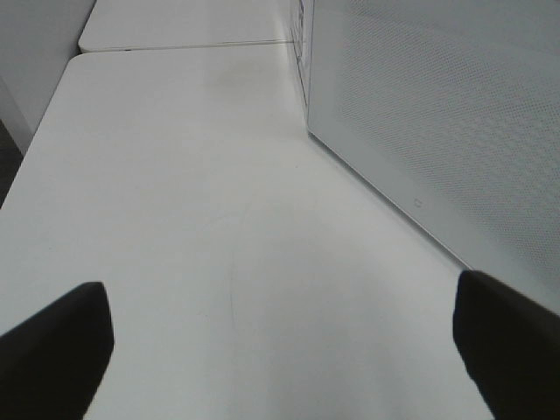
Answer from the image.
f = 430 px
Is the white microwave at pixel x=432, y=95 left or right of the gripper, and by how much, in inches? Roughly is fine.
Right 5in

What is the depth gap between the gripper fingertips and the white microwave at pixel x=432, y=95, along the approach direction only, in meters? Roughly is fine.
About 0.26m

